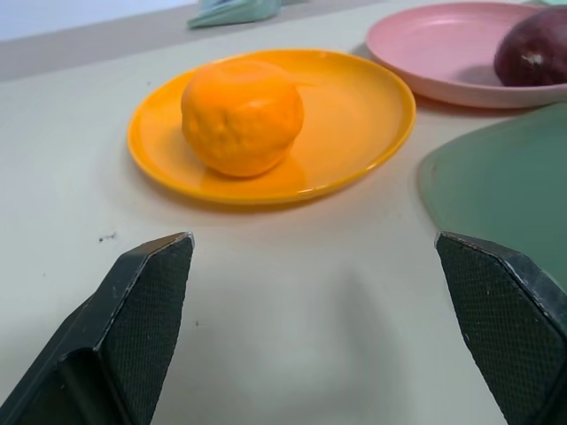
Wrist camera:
Q: If I'm looking through this camera, how far away is point (x=536, y=20)? A rough figure will do.
A: Estimated at 230 mm.
Q: Judging from the image, how far is the orange plate at (x=354, y=106) from point (x=275, y=374)? A rough figure will do.
A: It comes to 203 mm.
Q: is the camera less than 100 mm away from the orange plate at (x=354, y=106)
Return a boolean.
A: False
